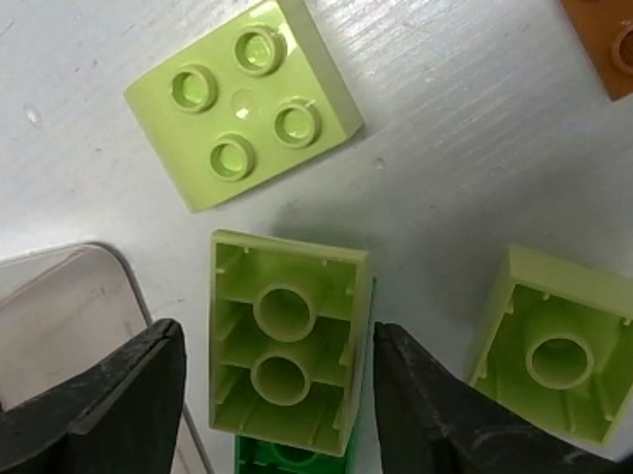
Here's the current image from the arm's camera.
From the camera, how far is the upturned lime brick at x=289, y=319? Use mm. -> It's roughly 143 millimeters from the lens.
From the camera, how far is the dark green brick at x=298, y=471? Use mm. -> It's roughly 179 millimeters from the lens.
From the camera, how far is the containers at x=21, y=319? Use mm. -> It's roughly 141 millimeters from the lens.
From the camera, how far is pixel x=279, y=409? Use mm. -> It's roughly 150 millimeters from the lens.
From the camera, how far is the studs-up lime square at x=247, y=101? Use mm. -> It's roughly 138 millimeters from the lens.
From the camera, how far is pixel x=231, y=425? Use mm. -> It's roughly 149 millimeters from the lens.
